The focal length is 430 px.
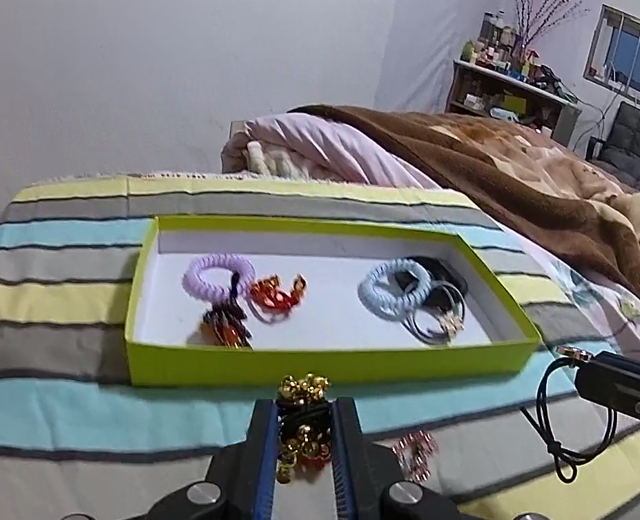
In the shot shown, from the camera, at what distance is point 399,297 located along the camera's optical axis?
12.41 inches

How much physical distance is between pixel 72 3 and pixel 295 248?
3.644ft

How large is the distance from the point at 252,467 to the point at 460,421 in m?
0.20

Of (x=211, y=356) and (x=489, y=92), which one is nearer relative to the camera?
(x=211, y=356)

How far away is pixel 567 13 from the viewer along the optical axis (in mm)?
1994

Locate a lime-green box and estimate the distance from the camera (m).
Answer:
[336,363], 0.240 m

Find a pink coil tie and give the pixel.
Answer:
(415, 451)

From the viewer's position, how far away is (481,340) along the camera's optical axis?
316 mm

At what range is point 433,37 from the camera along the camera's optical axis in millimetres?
2023

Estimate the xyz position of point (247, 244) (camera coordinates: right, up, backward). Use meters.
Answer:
(-0.061, 0.014, -0.355)

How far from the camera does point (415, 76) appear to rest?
82.22 inches

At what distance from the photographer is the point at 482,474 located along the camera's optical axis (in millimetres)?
212

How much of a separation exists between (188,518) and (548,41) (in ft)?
9.62

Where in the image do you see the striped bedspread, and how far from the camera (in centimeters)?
(67, 413), 19.1 centimeters

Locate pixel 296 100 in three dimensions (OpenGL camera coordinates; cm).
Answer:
(-9.0, 65.3, -165.0)

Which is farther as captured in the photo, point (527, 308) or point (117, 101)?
point (117, 101)

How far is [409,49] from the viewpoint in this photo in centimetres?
194.9

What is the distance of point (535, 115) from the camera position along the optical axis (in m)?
2.21

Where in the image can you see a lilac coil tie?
(217, 277)

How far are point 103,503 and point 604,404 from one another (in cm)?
24.3

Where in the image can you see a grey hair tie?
(436, 322)

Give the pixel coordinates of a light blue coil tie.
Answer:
[395, 291]
